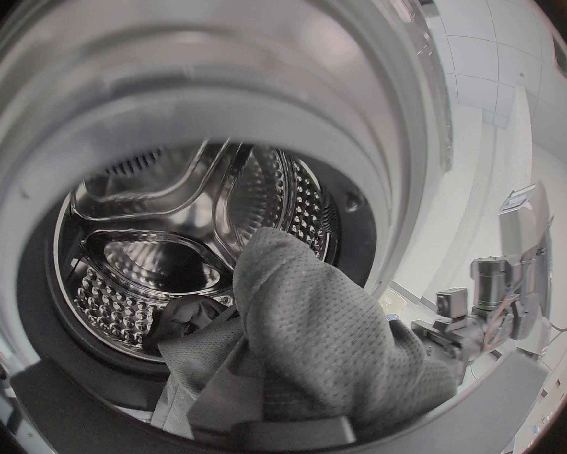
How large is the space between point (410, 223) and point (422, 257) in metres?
2.255

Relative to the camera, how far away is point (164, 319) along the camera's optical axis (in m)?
0.208

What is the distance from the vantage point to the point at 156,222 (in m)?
0.273

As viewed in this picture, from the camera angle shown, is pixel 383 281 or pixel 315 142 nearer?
pixel 315 142

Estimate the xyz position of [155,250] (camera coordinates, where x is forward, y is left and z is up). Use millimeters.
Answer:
(297, 267, -50)

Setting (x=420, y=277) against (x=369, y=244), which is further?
(x=420, y=277)

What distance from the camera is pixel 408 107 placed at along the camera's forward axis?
90 millimetres

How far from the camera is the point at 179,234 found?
306mm

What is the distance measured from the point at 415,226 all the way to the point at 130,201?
1.513 ft

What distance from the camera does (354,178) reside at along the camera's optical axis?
0.084 metres

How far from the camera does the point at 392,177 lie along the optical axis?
0.414 ft

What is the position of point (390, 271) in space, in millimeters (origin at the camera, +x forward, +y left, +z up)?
(226, -162, -67)

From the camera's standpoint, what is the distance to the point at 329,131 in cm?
6.2

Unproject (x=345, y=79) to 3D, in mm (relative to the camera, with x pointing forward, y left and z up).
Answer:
(62, -31, 71)

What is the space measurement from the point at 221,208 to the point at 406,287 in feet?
8.123

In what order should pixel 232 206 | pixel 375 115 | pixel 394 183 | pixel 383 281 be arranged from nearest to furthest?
pixel 375 115, pixel 394 183, pixel 383 281, pixel 232 206

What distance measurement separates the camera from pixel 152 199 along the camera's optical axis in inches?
9.97

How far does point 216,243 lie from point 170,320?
18.2cm

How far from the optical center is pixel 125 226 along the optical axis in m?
0.246

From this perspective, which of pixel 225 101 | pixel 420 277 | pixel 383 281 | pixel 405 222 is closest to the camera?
pixel 225 101

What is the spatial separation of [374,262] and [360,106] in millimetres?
137

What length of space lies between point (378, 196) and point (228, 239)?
32.8 centimetres
